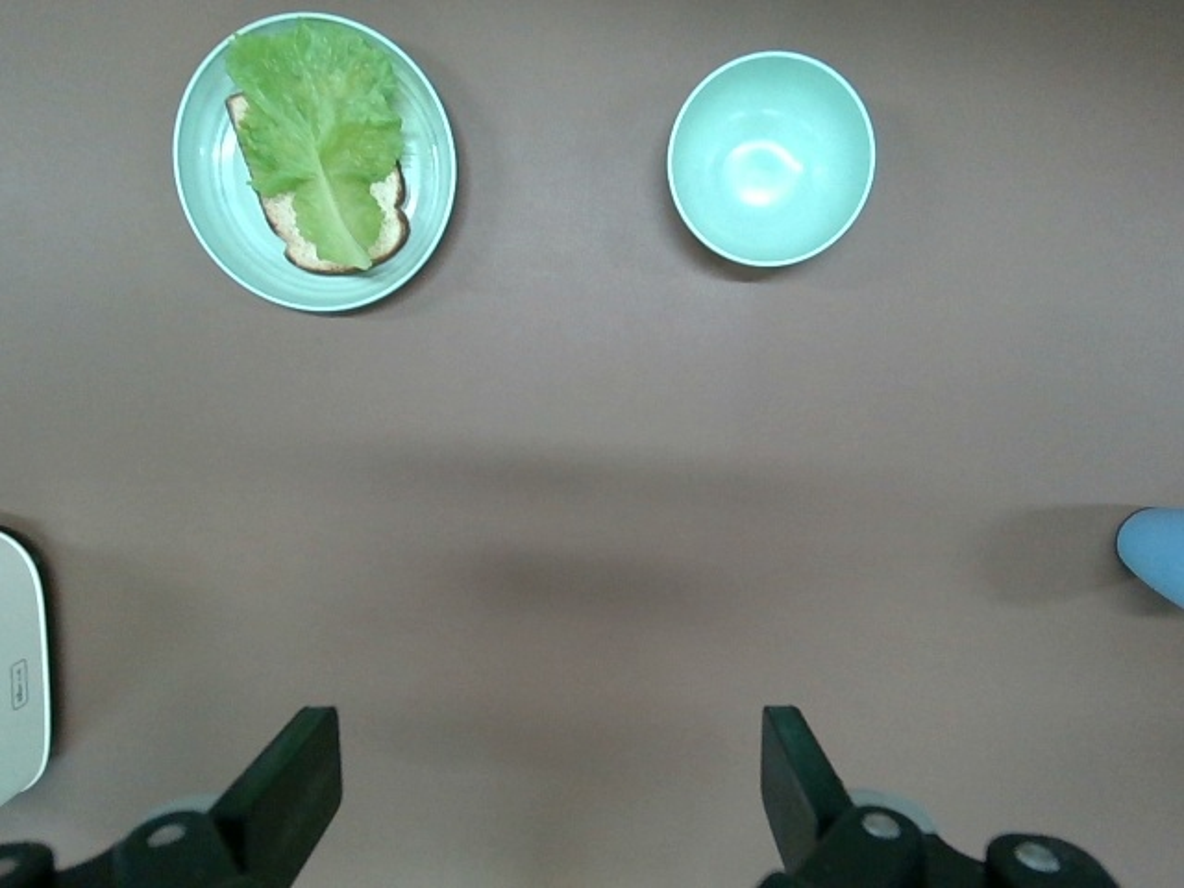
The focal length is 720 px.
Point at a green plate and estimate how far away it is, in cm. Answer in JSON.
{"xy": [224, 211], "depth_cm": 52.0}
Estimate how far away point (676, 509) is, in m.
0.564
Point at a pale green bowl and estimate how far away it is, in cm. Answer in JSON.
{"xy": [770, 158], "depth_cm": 50.8}
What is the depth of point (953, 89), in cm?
50.9
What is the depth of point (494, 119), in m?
0.518
